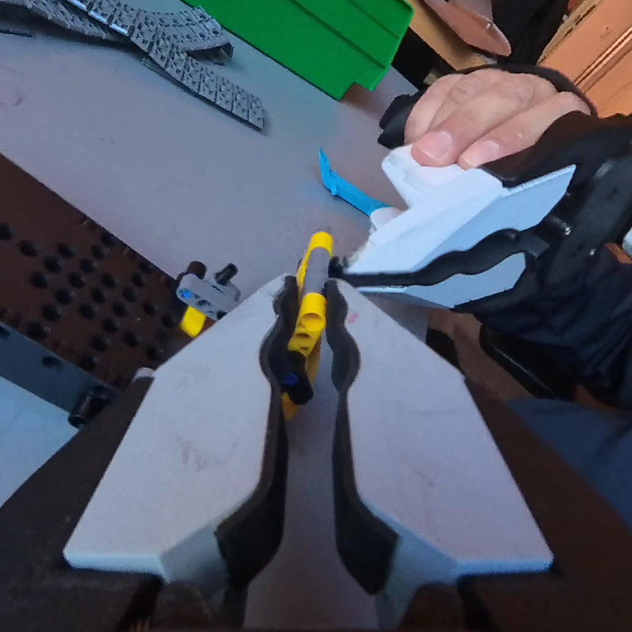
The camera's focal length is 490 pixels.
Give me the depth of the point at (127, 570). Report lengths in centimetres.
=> The point at (127, 570) sits about 6.2 centimetres away.
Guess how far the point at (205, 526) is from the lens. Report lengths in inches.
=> The point at (205, 526) sits about 2.6 inches away.
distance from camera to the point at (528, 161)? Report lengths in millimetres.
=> It's about 178 millimetres away.
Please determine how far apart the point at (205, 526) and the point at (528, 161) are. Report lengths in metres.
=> I'd say 0.167 metres.
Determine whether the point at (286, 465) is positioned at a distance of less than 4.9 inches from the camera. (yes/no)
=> no
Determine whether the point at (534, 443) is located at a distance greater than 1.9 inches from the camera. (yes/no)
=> yes
